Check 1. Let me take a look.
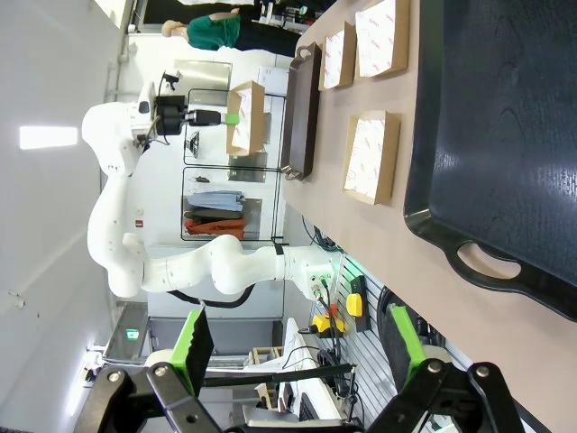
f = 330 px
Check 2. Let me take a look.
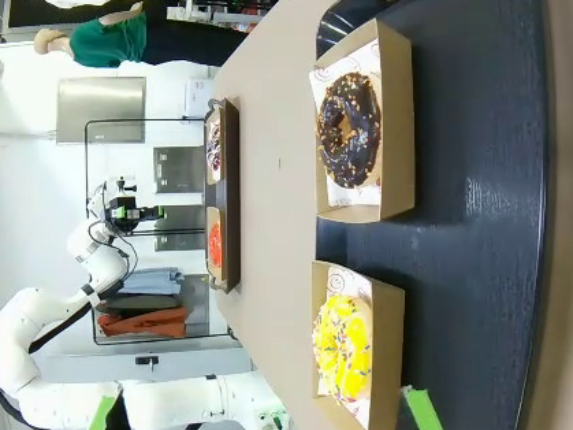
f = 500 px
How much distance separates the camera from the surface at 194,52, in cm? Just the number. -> 291.6
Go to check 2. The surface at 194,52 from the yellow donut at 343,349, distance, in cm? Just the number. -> 282.4
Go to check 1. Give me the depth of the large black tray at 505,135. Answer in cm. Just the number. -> 26.2
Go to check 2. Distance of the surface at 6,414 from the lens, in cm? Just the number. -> 385.8
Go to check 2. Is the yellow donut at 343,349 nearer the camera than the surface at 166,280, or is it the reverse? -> yellow donut at 343,349
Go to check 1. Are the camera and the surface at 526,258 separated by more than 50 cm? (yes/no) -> No
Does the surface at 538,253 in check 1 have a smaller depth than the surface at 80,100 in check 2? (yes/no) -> Yes
